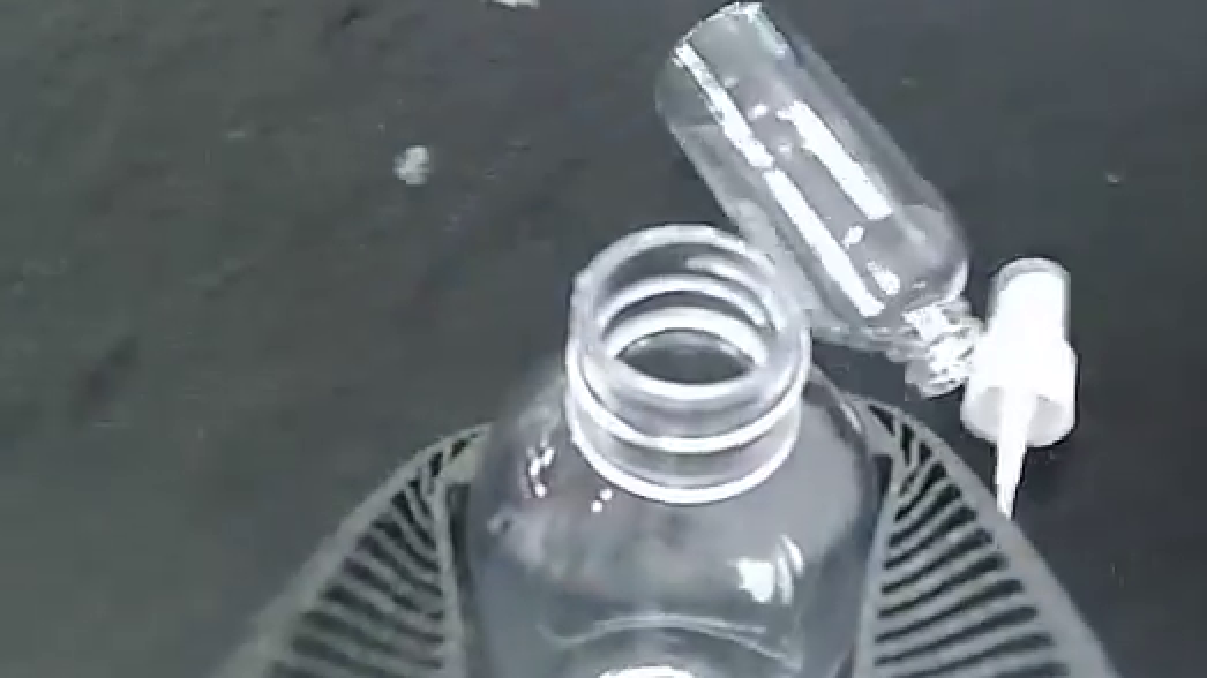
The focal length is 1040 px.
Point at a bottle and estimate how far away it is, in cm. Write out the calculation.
Location: (813, 181)
Edges: (698, 23), (963, 378)
Size in the image = √((963 - 698)² + (378 - 23)²) = 443 px
Real size ≈ 11.0 cm
Depth = focal length · real size / size in the image = 1040 · 11.0 / 443 = 25.8 cm
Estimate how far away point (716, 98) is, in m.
0.263
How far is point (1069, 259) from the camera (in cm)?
26.2
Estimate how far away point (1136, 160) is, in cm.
28.0
